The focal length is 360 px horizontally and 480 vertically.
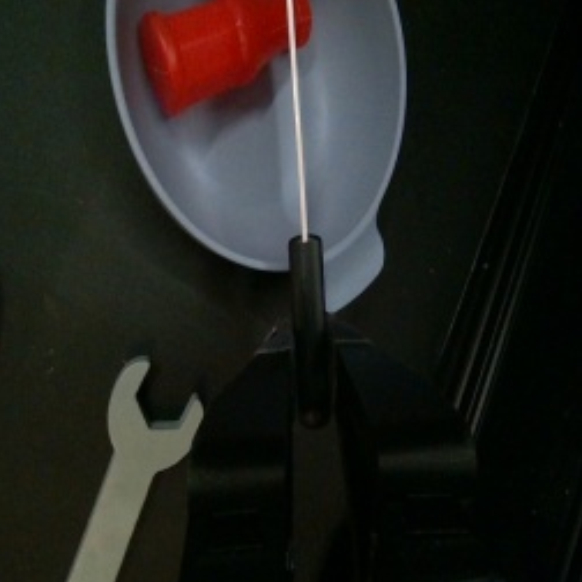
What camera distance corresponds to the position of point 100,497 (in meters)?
0.175

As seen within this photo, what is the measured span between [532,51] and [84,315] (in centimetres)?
31.5

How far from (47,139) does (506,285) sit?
285mm

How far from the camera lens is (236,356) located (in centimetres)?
19.8

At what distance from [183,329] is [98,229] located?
0.179 ft

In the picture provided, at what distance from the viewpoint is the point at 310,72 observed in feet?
0.643

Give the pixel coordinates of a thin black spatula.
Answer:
(308, 322)

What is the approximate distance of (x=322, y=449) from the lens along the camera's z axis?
216 mm

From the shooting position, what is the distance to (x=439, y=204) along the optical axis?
0.236 m

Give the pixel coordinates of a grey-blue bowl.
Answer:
(342, 174)

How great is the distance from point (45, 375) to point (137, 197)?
3.02 inches

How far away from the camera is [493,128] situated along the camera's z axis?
248 millimetres

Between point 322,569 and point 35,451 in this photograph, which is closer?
point 35,451

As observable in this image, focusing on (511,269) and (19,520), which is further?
(511,269)

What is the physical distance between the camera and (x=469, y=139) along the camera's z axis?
24.2cm

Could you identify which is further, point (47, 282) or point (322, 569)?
point (322, 569)

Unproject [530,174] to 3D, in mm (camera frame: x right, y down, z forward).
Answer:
(172, -63, 259)

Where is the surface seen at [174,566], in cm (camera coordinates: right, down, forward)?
(-6.2, 11.0, 19.0)

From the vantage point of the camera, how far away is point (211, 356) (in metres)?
0.193
